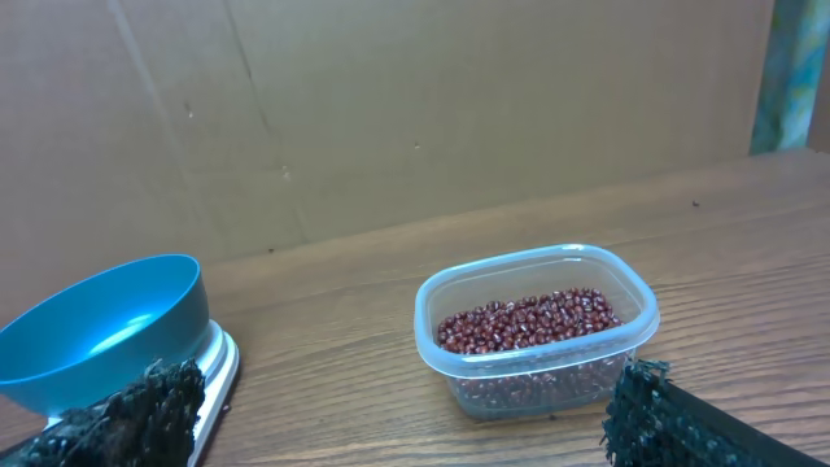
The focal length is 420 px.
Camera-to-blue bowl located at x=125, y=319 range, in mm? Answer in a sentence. In this image, the depth of the blue bowl located at x=125, y=319 is roughly 421 mm.
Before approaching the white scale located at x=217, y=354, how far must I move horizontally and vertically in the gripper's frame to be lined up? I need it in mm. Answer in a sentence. The sideways and vertical offset from the gripper's axis to the white scale located at x=217, y=354 is 175 mm left and 184 mm down.
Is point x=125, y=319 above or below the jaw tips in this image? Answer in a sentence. In the image, point x=125, y=319 is above the jaw tips.
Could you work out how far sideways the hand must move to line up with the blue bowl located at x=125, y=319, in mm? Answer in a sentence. Centering the tool tip on the blue bowl located at x=125, y=319 calls for a sideways translation of 290 mm left.
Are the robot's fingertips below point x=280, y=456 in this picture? No.
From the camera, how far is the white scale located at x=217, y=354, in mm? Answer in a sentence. The camera depth at the white scale located at x=217, y=354 is 374 mm.
